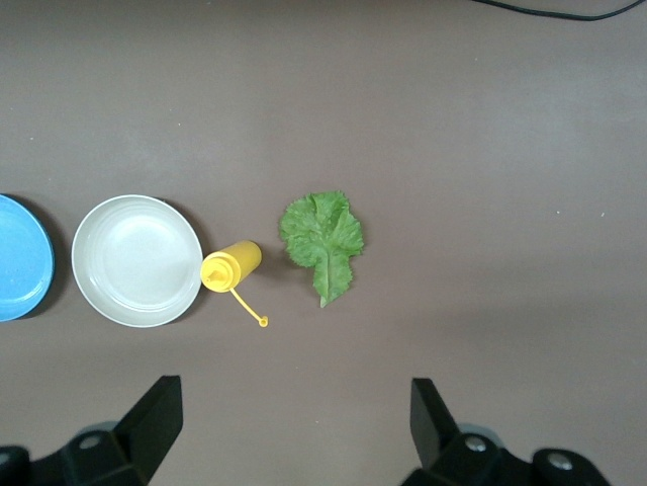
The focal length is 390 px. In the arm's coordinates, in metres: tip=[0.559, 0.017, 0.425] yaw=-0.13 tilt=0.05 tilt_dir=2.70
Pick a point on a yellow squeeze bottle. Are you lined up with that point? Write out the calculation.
Yellow squeeze bottle: at (230, 267)
Spot straight below the gripper: (327, 257)
Gap right in the picture ≈ -0.107 m
Gap up in the picture ≈ 0.005 m, after correcting for the viewing angle (in raw pixels, the point is below the landing spot)
Picture right, in the arm's axes = (cos(yaw), sin(yaw)) = (cos(-0.13), sin(-0.13)) = (0.992, -0.130)
Picture up, in the arm's axes = (-sin(yaw), cos(yaw)) = (0.130, 0.992)
Move = gap right × picture right + gap up × picture up = -0.107 × (0.992, -0.130) + 0.005 × (0.130, 0.992) = (-0.105, 0.019) m
Target = tip + move = (0.559, 0.017) + (-0.105, 0.019) = (0.454, 0.036) m
Length of the move = √((-0.105)² + 0.019²) = 0.107 m
Lined up (within 0.02 m)? 0.107 ≥ 0.02, so no
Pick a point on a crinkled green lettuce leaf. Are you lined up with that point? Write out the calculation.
Crinkled green lettuce leaf: at (324, 241)
Spot straight below the gripper: (327, 257)
Gap right in the picture ≈ -0.006 m
Gap up in the picture ≈ 0.022 m
Picture right, in the arm's axes = (cos(yaw), sin(yaw)) = (cos(-0.13), sin(-0.13)) = (0.992, -0.130)
Picture up, in the arm's axes = (-sin(yaw), cos(yaw)) = (0.130, 0.992)
Move = gap right × picture right + gap up × picture up = -0.006 × (0.992, -0.130) + 0.022 × (0.130, 0.992) = (-0.003, 0.023) m
Target = tip + move = (0.559, 0.017) + (-0.003, 0.023) = (0.556, 0.040) m
Length of the move = √((-0.003)² + 0.023²) = 0.023 m
Lined up (within 0.02 m)? 0.023 ≥ 0.02, so no
